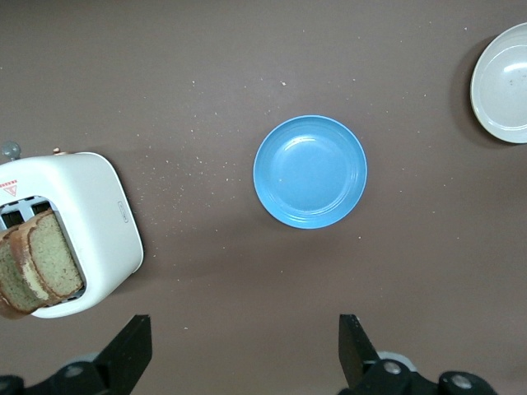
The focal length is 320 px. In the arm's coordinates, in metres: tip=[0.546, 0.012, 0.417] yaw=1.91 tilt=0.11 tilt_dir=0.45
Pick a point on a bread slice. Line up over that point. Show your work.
Bread slice: at (41, 251)
Where the gripper would land: (257, 192)
Error right in the picture ≈ -0.255 m
Error up in the picture ≈ -0.035 m
Picture right, in the arm's axes = (cos(yaw), sin(yaw)) = (cos(1.91), sin(1.91)) = (-0.333, 0.943)
Picture up, in the arm's axes = (-sin(yaw), cos(yaw)) = (-0.943, -0.333)
Move = error right * picture right + error up * picture up = -0.255 * (-0.333, 0.943) + (-0.035) * (-0.943, -0.333) = (0.118, -0.229) m
New position = tip + move = (0.546, 0.012) + (0.118, -0.229) = (0.664, -0.217) m
Length of the move = sqrt(0.118^2 + (-0.229)^2) = 0.258 m
Lined up before moving (within 0.02 m)? 0.258 >= 0.02, so no
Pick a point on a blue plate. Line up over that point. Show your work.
Blue plate: at (310, 172)
Where the gripper would land: (257, 192)
Error right in the picture ≈ 0.093 m
Error up in the picture ≈ 0.032 m
Picture right, in the arm's axes = (cos(yaw), sin(yaw)) = (cos(1.91), sin(1.91)) = (-0.333, 0.943)
Picture up, in the arm's axes = (-sin(yaw), cos(yaw)) = (-0.943, -0.333)
Move = error right * picture right + error up * picture up = 0.093 * (-0.333, 0.943) + 0.032 * (-0.943, -0.333) = (-0.061, 0.077) m
New position = tip + move = (0.546, 0.012) + (-0.061, 0.077) = (0.485, 0.089) m
Length of the move = sqrt((-0.061)^2 + 0.077^2) = 0.098 m
Lined up before moving (within 0.02 m)? 0.098 >= 0.02, so no
